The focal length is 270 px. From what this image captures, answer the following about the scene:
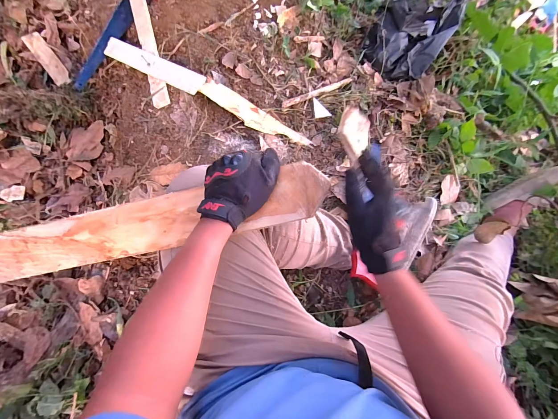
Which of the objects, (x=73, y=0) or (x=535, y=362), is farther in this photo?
(x=73, y=0)

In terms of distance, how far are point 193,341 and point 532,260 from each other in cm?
98.0

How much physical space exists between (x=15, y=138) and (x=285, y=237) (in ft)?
3.05

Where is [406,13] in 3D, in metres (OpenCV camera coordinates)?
(0.380, -0.585, 0.803)

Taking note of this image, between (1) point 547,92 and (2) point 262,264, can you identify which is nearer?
(2) point 262,264

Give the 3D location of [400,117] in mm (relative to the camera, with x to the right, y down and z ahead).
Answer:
(380, -288, 841)

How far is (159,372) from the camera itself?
29.1 cm

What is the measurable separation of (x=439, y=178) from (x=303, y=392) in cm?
77.8

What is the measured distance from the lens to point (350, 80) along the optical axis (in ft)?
2.76

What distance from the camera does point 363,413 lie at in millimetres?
294

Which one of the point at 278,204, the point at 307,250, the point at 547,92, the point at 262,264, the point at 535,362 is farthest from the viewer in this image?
the point at 547,92

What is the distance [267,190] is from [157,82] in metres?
0.53

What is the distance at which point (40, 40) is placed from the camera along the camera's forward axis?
2.907 ft

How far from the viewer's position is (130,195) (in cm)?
64.5

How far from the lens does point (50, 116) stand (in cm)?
82.9

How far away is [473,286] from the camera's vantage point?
0.59 m

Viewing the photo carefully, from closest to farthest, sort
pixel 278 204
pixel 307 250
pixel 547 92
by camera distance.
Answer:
pixel 278 204 → pixel 307 250 → pixel 547 92

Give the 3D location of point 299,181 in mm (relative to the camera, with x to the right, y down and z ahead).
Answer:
(31, -44, 418)

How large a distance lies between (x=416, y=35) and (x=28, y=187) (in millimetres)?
1273

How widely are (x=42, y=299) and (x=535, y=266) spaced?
52.85 inches

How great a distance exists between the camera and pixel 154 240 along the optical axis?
44.3cm

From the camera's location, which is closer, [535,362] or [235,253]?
[235,253]

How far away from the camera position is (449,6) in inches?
34.34
